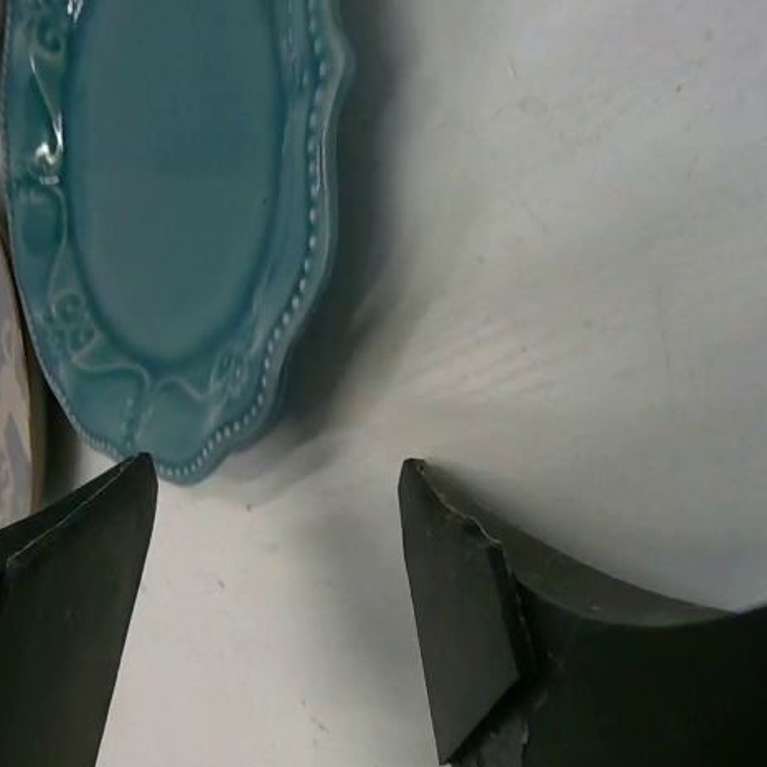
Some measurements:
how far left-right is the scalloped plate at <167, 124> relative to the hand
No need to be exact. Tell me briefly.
36 millimetres left, roughly.
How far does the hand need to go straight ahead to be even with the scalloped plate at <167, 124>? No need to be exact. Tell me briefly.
About 107 millimetres.
